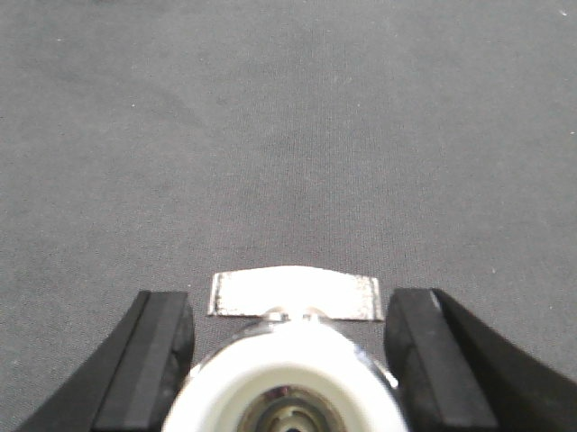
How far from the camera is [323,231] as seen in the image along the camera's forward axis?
412mm

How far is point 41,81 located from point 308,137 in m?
0.332

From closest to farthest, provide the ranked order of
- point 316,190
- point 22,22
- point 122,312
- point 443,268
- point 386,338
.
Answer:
point 386,338 → point 122,312 → point 443,268 → point 316,190 → point 22,22

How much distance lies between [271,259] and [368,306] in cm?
26.9

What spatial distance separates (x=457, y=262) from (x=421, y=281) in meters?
0.041

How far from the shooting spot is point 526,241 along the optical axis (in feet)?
1.355

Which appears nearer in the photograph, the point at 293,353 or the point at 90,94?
the point at 293,353

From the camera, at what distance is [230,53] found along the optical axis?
575mm

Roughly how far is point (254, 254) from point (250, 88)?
0.230m

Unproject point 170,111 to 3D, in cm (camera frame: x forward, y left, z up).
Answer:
(51.0, 13.3, 10.3)

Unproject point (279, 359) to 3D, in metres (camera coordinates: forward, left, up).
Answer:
(0.093, 0.002, -0.033)

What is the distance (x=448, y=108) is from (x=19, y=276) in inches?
18.39

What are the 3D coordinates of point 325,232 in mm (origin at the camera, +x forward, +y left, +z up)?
(412, -35, -29)

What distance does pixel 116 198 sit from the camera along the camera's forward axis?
432 millimetres

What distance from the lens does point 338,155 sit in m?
0.470

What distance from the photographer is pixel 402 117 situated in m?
0.509

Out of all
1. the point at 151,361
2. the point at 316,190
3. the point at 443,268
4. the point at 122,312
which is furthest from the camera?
the point at 316,190

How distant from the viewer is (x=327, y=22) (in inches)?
24.25

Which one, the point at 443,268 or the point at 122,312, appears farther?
the point at 443,268

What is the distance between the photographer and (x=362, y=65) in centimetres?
56.1

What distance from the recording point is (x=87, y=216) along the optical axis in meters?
0.418

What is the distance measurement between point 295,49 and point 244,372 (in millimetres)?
541

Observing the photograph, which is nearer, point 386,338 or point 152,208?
point 386,338
